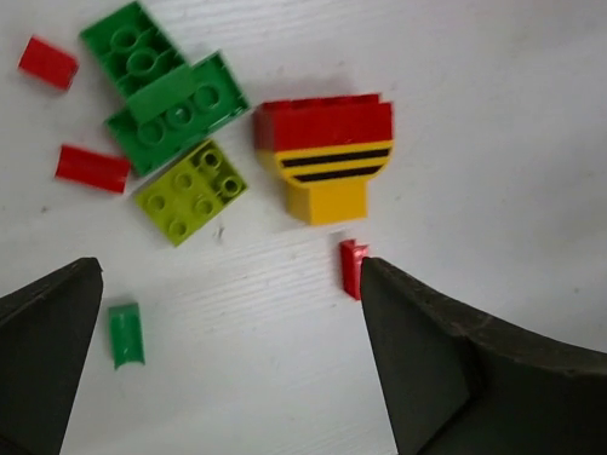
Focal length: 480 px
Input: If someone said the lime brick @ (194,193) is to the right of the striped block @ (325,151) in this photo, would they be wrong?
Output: yes
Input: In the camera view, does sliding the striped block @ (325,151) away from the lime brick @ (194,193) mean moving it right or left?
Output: right
